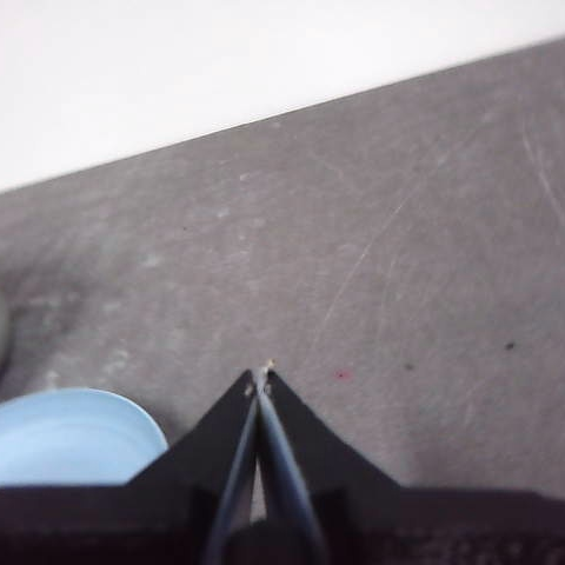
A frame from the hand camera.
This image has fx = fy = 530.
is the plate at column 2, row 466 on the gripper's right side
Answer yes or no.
no
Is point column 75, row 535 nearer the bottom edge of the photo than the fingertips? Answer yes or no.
Yes.
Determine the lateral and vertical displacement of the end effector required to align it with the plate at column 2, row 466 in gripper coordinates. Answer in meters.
Left by 0.148 meters, down by 0.140 meters.
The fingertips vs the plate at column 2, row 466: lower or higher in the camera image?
Higher.
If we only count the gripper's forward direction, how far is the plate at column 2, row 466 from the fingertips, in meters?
Approximately 0.134 meters.
